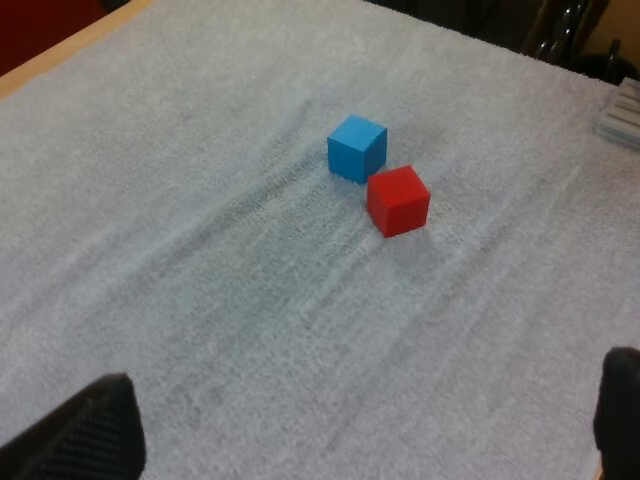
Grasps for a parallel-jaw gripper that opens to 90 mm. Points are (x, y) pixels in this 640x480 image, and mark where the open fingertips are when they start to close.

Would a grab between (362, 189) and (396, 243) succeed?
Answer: Yes

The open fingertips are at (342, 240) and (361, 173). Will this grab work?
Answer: No

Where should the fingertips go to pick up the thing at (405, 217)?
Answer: [[359, 236], [434, 185]]

